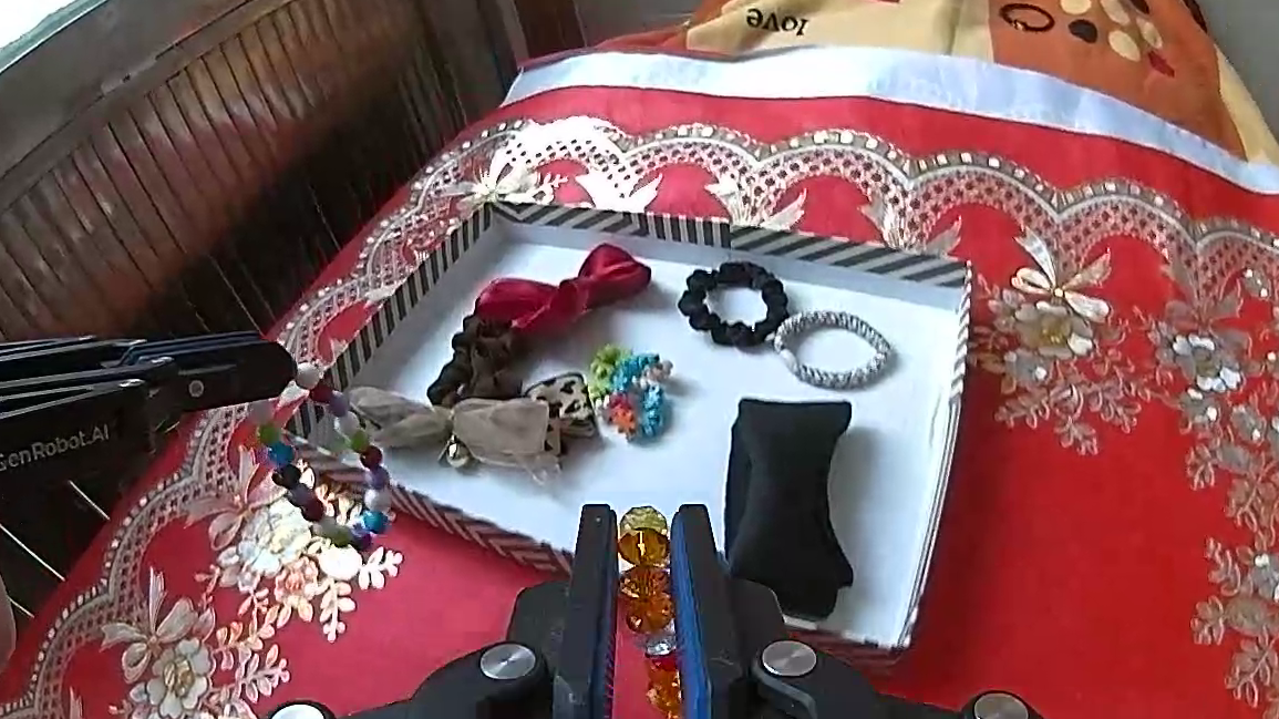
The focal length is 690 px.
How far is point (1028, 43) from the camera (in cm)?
43.7
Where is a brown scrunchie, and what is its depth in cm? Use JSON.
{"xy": [484, 350], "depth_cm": 38.1}
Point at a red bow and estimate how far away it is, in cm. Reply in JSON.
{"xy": [612, 275], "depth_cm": 40.5}
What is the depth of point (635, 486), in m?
0.321
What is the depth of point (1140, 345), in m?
0.317
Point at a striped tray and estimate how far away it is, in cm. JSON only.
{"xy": [889, 470], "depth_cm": 30.1}
